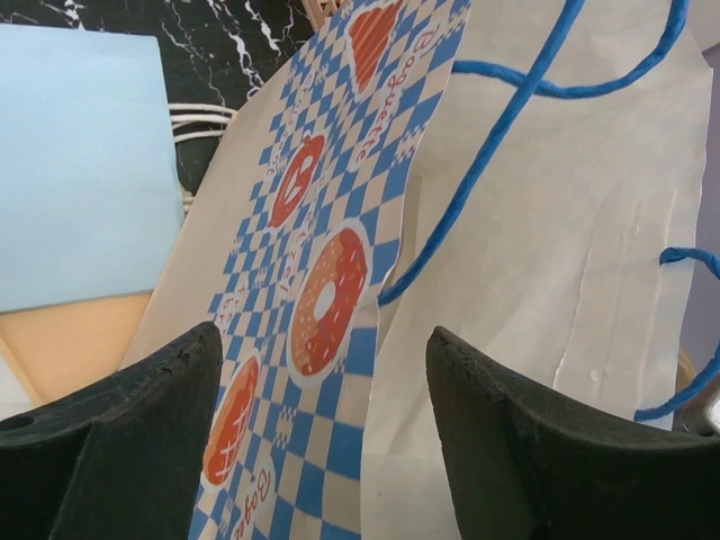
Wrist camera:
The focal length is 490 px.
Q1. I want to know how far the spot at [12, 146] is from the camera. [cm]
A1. About 31.5 centimetres.

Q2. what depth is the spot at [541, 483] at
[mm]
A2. The camera is 70 millimetres from the spot at [541, 483].

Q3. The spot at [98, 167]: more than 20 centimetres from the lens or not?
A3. yes

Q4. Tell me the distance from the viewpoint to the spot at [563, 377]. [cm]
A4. About 23.3 centimetres.

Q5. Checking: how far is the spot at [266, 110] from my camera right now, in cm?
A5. It's roughly 31.6 centimetres from the lens.

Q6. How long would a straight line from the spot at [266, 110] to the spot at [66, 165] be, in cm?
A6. Somewhere around 14.9 centimetres.

